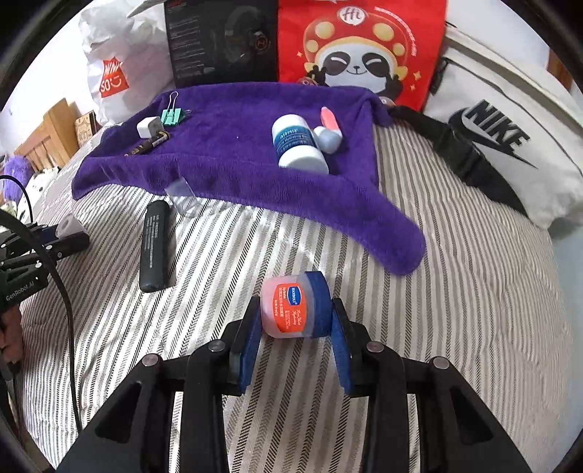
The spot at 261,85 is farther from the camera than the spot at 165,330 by 0.143 meters.
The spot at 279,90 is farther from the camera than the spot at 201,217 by 0.093 meters.
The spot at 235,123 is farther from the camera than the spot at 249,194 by 0.084 meters.
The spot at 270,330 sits 0.108 meters from the camera.
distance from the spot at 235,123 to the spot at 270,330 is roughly 0.245 meters
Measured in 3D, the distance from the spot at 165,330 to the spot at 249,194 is 0.110 meters.
